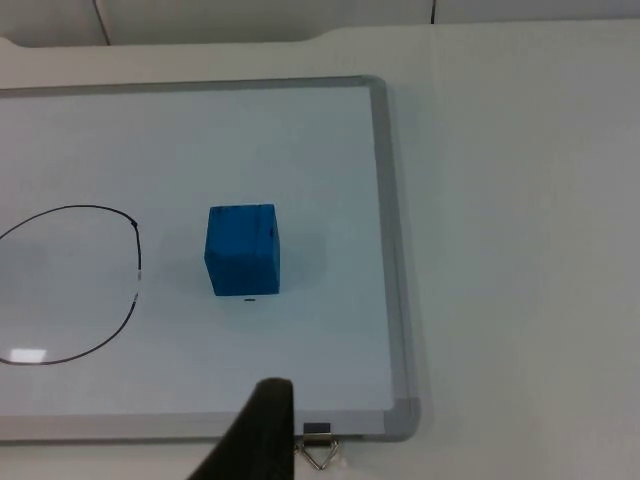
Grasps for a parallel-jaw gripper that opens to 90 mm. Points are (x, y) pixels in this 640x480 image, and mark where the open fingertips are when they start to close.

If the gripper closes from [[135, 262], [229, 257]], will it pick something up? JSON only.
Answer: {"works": false, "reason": "finger_hits_object"}

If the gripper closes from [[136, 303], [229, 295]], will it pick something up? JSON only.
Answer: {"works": false, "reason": "slips"}

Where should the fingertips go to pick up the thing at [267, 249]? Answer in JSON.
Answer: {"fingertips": [[199, 257], [292, 253]]}

